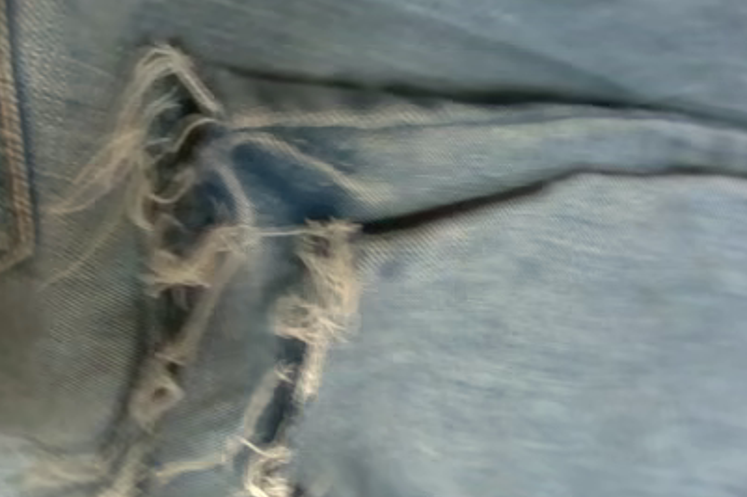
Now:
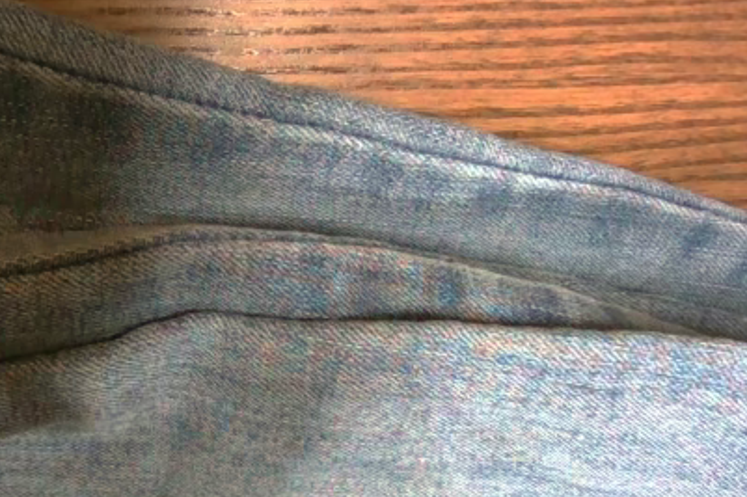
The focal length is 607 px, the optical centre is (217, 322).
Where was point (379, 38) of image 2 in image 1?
out of view
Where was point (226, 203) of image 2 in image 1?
out of view
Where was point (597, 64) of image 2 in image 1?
out of view
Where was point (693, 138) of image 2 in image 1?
out of view
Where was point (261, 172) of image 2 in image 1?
out of view
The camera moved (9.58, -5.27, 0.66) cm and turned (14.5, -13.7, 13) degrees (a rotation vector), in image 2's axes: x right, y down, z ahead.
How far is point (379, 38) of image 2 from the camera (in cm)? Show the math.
Match in image 1: out of view, so can't triangulate
Depth ~ 11.0 cm
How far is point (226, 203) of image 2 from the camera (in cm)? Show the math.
Match in image 1: out of view, so can't triangulate
Depth ~ 11.5 cm
